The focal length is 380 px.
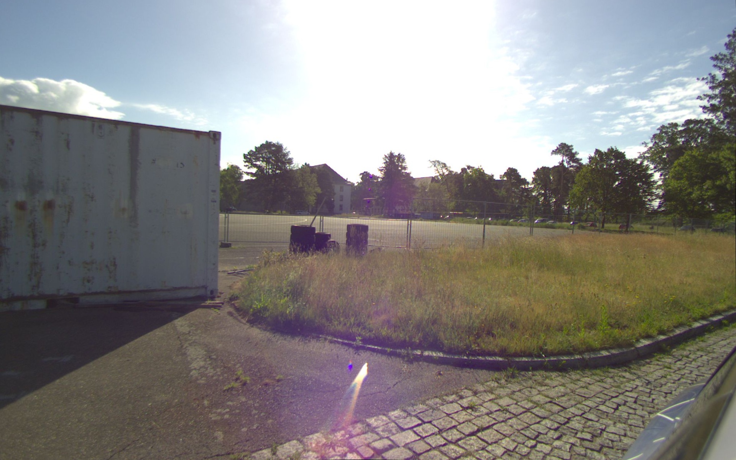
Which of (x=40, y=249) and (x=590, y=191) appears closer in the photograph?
(x=40, y=249)

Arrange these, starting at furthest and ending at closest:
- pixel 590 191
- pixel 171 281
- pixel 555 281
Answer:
pixel 590 191 > pixel 555 281 > pixel 171 281

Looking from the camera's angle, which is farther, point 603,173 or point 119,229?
point 603,173

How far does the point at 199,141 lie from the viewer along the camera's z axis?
6006mm

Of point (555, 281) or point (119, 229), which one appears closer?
point (119, 229)

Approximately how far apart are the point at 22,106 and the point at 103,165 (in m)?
1.07

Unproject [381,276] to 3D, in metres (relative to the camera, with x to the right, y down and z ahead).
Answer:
(0.35, 0.96, 7.37)

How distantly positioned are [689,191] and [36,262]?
5966 centimetres

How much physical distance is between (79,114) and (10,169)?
1.05 meters

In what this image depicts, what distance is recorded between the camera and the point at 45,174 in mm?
5055

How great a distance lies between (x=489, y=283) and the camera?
6547mm

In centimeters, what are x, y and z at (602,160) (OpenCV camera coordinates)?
(3427, -893, 5448)

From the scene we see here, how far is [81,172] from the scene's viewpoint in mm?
5260

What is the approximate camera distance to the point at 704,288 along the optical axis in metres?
7.55

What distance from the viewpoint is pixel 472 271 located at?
25.0ft

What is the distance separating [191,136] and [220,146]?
450 mm

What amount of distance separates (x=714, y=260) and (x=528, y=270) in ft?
24.1

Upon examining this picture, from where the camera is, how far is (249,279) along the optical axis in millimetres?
6861

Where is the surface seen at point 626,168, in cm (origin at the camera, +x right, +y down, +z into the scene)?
(3488, -723, 5047)

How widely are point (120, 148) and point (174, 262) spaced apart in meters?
1.77

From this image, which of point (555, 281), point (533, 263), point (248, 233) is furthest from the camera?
point (248, 233)

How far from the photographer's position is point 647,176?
49.2m

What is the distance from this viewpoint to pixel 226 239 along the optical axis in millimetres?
15700
